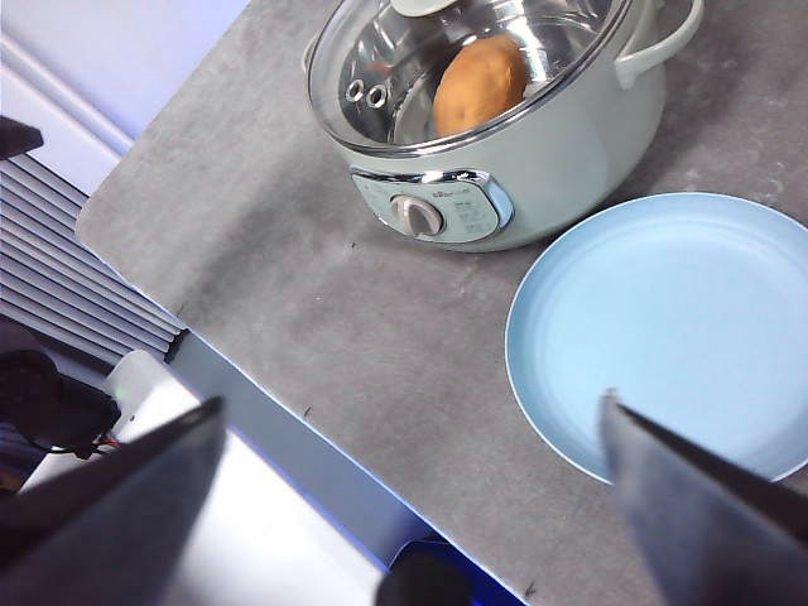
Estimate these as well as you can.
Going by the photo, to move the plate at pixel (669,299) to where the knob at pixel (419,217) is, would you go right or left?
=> left
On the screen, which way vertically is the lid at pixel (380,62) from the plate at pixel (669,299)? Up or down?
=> up
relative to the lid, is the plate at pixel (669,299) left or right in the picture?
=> right
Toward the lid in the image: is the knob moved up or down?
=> up
